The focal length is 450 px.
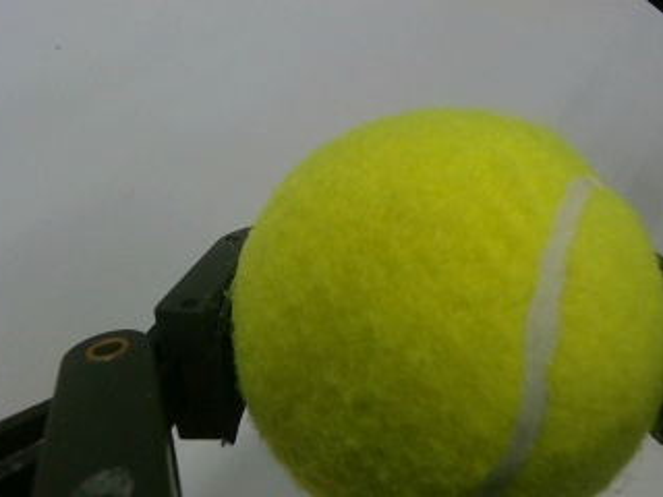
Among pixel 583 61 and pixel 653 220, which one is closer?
pixel 653 220

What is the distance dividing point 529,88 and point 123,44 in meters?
0.234

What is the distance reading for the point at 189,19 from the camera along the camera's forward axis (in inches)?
9.59

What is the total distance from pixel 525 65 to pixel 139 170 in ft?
0.792

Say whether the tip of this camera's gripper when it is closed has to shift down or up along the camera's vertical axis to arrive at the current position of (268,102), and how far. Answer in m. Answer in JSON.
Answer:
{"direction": "up", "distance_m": 0.077}

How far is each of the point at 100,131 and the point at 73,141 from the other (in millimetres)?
12

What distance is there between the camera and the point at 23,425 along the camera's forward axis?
66 mm

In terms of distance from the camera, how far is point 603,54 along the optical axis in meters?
0.304

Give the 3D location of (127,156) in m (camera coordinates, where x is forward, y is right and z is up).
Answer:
(0.209, -0.090, 0.041)

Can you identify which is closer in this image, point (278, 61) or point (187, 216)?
point (187, 216)

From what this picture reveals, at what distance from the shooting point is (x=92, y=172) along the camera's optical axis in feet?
0.668

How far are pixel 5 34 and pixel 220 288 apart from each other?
218 mm

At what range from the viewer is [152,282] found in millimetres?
191

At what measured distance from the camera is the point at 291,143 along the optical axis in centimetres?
22.8

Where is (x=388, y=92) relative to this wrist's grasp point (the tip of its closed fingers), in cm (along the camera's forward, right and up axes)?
(14.3, 1.2, 9.1)

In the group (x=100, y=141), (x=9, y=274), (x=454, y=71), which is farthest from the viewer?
(x=454, y=71)

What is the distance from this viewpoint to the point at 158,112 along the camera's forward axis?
220mm

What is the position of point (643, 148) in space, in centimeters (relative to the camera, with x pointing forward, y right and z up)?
(27.9, 20.7, 6.7)

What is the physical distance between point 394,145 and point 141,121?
200 millimetres

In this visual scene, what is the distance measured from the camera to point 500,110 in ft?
0.870

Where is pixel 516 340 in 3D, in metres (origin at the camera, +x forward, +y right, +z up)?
(0.038, 0.016, -0.008)

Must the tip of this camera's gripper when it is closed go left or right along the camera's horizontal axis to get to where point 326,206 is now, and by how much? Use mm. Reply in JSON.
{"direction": "left", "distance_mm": 21}

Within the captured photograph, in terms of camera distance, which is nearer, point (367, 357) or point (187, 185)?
point (367, 357)

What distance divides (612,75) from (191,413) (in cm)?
34.6

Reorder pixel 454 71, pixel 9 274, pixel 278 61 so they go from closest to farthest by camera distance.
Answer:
1. pixel 9 274
2. pixel 278 61
3. pixel 454 71

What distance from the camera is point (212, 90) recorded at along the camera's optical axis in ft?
0.757

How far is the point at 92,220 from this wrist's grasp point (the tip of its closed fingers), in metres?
0.148
